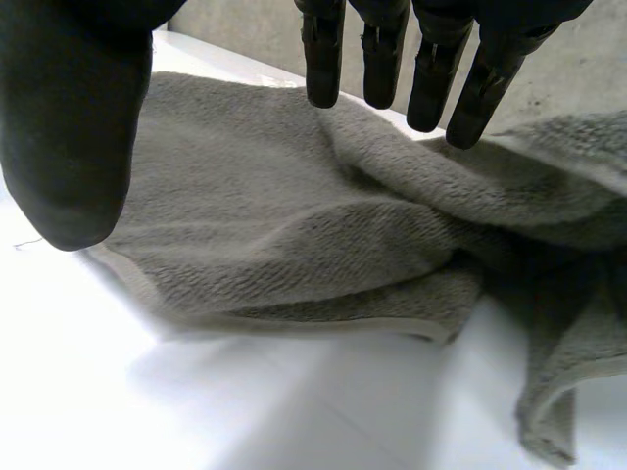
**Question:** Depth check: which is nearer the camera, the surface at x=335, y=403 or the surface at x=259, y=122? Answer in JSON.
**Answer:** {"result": "surface at x=335, y=403"}

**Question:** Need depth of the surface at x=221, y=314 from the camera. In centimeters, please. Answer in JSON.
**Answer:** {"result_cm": 17.6}

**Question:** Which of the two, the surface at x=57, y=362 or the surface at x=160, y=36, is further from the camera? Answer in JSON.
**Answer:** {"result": "surface at x=160, y=36"}

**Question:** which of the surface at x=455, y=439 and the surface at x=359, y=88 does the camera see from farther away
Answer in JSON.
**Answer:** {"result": "surface at x=359, y=88"}

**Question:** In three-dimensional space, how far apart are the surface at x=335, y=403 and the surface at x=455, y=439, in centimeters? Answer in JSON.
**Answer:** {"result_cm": 5.0}

